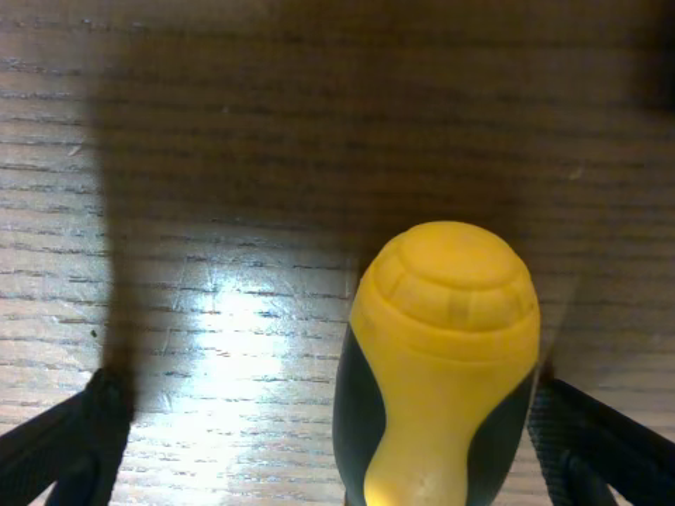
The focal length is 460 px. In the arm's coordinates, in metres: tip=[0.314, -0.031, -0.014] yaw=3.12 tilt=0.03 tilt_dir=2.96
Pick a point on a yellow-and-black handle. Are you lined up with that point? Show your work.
Yellow-and-black handle: at (439, 353)
Going straight down, the gripper lands at: (323, 410)
Gap right in the image ≈ 0.014 m
Gap up in the image ≈ 0.036 m
Image right, in the arm's axes = (cos(yaw), sin(yaw)) = (cos(3.12), sin(3.12)) = (-1.000, 0.022)
Image up, in the arm's axes = (-sin(yaw), cos(yaw)) = (-0.022, -1.000)
Move = gap right × image right + gap up × image up = 0.014 × (-1.000, 0.022) + 0.036 × (-0.022, -1.000) = (-0.015, -0.036) m
Goal = tip + move = (0.314, -0.031) + (-0.015, -0.036) = (0.299, -0.067) m
Length of the move = √((-0.015)² + (-0.036)²) = 0.039 m
Lined up (within 0.02 m)? 0.039 ≥ 0.02, so no
